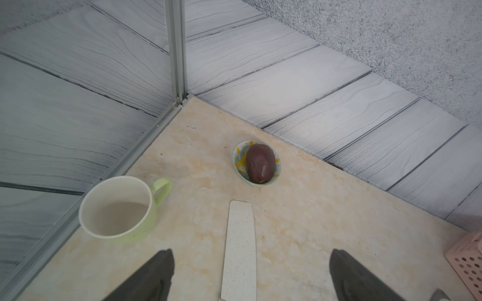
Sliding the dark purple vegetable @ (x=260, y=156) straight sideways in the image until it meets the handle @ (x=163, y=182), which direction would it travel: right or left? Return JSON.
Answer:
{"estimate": "left"}
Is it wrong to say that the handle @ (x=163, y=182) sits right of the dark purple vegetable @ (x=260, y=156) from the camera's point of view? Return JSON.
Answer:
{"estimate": "yes"}
